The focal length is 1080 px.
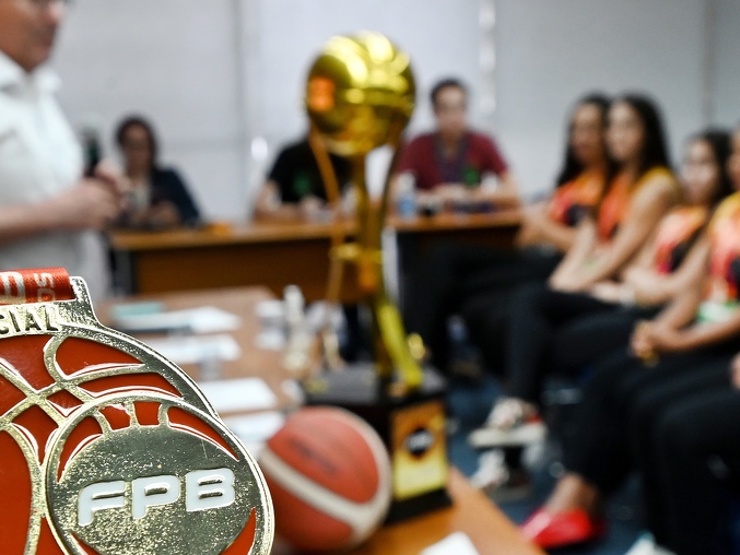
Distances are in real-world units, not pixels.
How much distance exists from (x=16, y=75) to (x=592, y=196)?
3.02 metres

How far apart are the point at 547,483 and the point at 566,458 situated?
0.64m

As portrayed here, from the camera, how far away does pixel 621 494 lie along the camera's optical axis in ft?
13.1

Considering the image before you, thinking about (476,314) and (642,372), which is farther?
(476,314)

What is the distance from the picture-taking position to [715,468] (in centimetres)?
333

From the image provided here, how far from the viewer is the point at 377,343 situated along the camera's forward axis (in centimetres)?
202

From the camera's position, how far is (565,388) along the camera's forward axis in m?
4.75

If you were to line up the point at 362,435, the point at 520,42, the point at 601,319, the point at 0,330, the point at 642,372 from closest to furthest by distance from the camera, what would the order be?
the point at 0,330 → the point at 362,435 → the point at 642,372 → the point at 601,319 → the point at 520,42

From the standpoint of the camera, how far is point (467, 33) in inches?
288

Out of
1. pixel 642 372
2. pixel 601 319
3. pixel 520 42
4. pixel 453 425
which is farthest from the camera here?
pixel 520 42

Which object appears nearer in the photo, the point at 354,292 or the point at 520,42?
the point at 354,292

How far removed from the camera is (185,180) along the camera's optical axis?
276 inches

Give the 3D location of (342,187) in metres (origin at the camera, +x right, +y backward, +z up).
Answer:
(-0.14, -5.58, 0.46)

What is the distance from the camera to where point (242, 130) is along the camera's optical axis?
7.21 meters

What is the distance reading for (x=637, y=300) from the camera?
13.3ft

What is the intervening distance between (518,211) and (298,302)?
2.68m

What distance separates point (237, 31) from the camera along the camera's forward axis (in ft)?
23.3

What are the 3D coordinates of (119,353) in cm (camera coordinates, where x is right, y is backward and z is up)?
(-12, -51, -4)

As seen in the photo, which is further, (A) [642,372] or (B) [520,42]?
(B) [520,42]

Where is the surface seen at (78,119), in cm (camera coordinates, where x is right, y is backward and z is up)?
(-183, -692, 99)

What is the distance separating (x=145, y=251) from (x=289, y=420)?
331 centimetres

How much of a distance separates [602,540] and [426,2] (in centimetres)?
466

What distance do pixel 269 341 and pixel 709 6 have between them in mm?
5576
